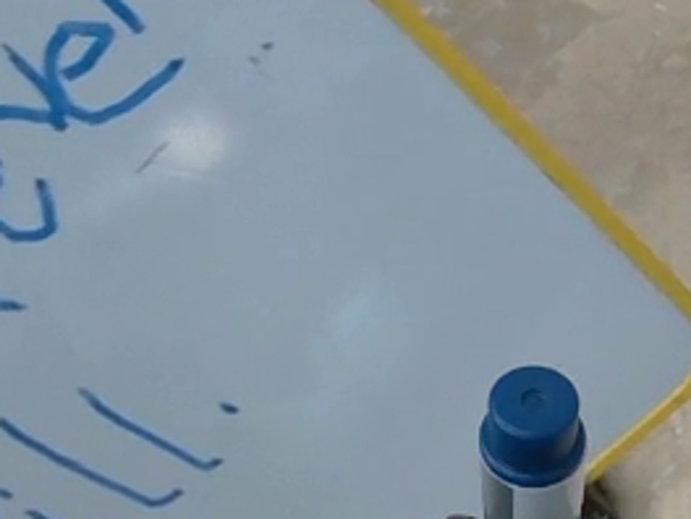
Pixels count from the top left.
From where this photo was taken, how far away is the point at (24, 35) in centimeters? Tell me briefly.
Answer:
Roughly 27.7 centimeters from the viewpoint.
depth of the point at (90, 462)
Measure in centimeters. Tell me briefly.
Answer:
33.4 centimeters, roughly.
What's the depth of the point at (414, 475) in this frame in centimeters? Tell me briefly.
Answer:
The depth is 35.1 centimeters.
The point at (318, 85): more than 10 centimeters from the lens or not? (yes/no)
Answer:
yes
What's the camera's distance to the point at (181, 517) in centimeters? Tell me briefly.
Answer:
34.7 centimeters.
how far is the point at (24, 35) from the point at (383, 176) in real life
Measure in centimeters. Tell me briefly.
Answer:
8.8 centimeters or so.
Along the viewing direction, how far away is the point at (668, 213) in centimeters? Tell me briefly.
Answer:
40.9 centimeters or so.
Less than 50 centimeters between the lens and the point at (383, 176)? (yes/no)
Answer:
yes
